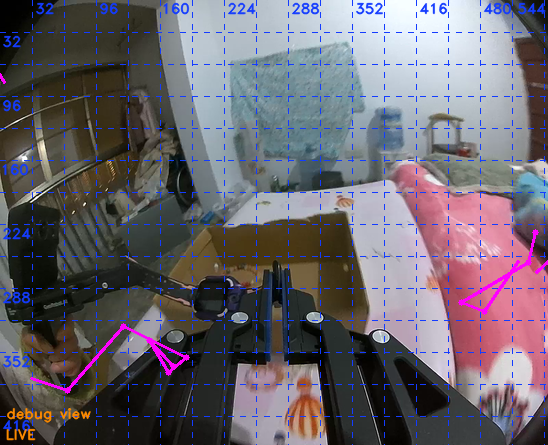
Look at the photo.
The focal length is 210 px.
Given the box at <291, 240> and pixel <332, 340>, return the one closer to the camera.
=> pixel <332, 340>
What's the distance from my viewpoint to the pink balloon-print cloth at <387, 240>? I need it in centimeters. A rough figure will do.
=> 39 cm
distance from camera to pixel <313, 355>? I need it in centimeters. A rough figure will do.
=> 6 cm
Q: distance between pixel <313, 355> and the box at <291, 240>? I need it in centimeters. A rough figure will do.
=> 32 cm
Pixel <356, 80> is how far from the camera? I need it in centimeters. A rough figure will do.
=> 144 cm
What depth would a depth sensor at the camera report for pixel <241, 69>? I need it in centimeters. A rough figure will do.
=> 164 cm
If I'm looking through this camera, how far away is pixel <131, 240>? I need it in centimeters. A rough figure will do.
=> 125 cm
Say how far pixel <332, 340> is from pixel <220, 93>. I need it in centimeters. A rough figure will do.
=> 222 cm
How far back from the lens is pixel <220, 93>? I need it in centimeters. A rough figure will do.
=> 173 cm
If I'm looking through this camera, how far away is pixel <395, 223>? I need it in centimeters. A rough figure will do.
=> 43 cm
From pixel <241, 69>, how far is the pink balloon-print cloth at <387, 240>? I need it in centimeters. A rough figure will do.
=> 210 cm
